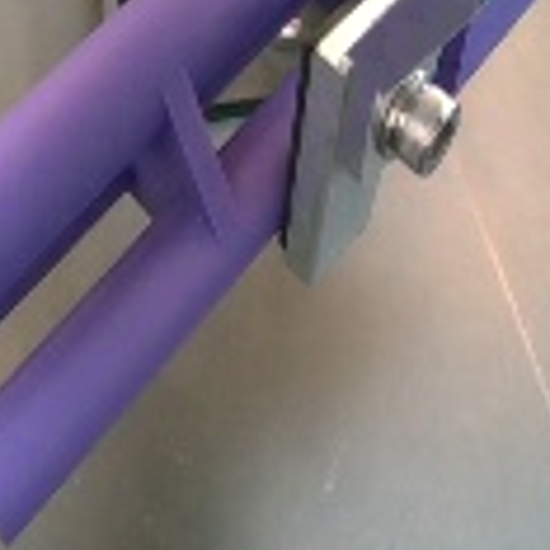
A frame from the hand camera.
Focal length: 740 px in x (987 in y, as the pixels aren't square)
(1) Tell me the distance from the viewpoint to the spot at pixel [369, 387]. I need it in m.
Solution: The depth is 0.240 metres.
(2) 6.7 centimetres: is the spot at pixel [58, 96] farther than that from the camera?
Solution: Yes.
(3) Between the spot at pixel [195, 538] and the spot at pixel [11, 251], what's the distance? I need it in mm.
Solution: approx 124 millimetres
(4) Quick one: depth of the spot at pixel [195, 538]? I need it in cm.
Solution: 21.1 centimetres.
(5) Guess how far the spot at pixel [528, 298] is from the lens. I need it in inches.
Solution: Approximately 10.4 inches.
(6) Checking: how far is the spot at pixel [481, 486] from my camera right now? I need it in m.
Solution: That's 0.229 metres.
